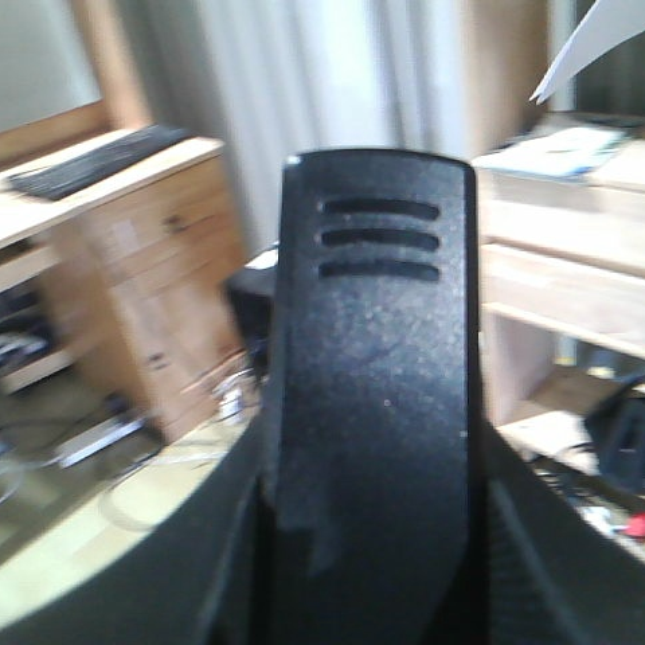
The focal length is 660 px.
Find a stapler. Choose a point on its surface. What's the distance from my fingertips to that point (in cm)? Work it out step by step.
Where the fingertips would meet: at (372, 461), depth ≈ 12.0 cm
Stapler: at (374, 376), depth ≈ 9.9 cm
Ahead = object depth − fingertip depth = 9.9 − 12.0 = -2.1 cm
Right of the fingertips ≈ 0.0 cm
Down from the fingertips ≈ -1.8 cm
Total distance = √(ahead² + right² + down²) = √((-2.1)² + 0.0² + (-1.8)²) = 2.8 cm
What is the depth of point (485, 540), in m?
0.100
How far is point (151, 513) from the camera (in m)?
1.535
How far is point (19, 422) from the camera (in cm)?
190.0
